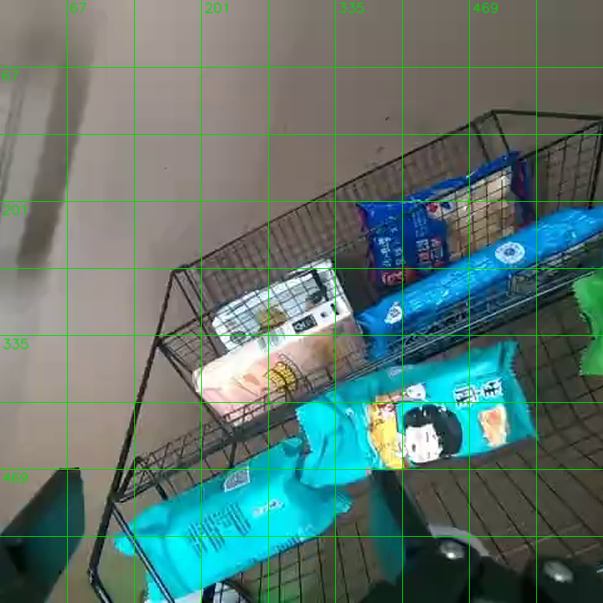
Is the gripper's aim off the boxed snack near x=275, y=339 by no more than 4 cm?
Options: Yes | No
Yes
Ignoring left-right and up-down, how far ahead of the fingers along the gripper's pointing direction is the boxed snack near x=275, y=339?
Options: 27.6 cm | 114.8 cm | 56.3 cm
27.6 cm
